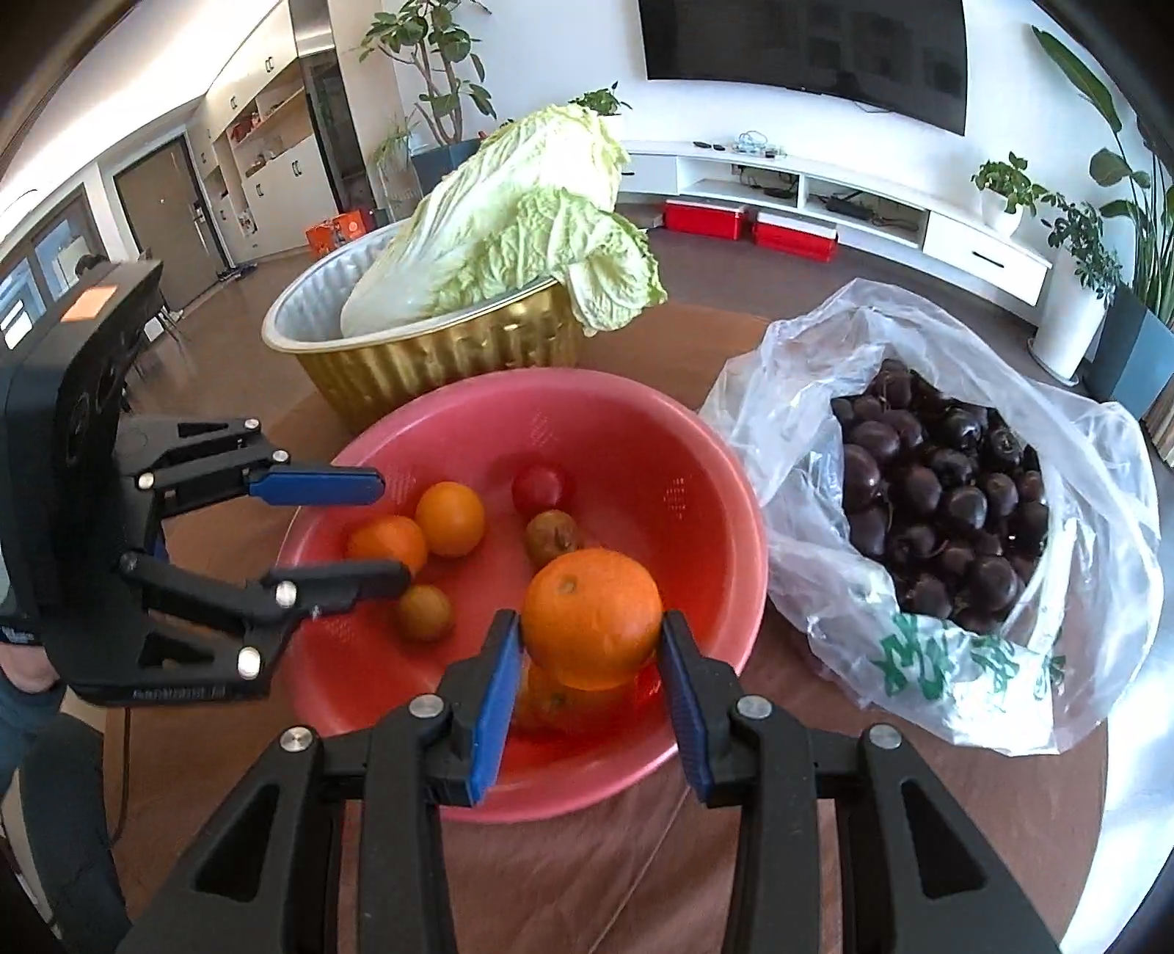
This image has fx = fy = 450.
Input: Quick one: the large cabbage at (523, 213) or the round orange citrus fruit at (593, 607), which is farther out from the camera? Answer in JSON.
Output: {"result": "large cabbage"}
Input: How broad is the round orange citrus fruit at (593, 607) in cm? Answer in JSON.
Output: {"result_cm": 3.4}
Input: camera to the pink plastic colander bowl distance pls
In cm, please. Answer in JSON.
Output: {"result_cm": 19.7}
